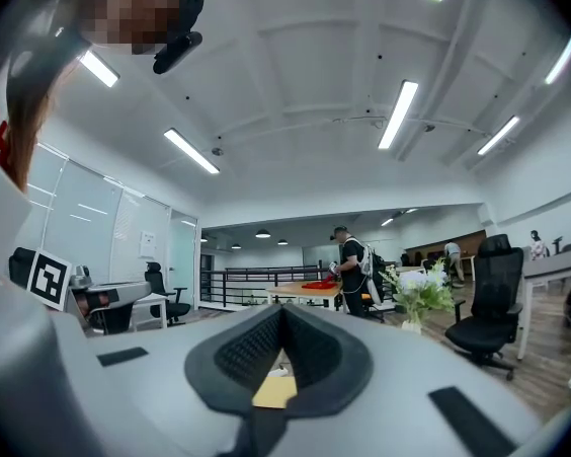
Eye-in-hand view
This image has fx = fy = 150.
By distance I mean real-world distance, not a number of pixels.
The distance of the point at (365, 210) from the point at (159, 314) is about 4.09 metres.
Seen from the camera, the point at (301, 201) lies further off than the point at (336, 125) by about 0.80 metres.
Seen from the camera, the point at (404, 143) lies at a depth of 2.56 metres.
When the point at (365, 210) and the point at (262, 92) are compared by camera distance, the farther is the point at (365, 210).
The distance from the camera to the point at (157, 210) is 2.55 metres.
The distance from the camera to the point at (159, 314) is 1.63 metres.
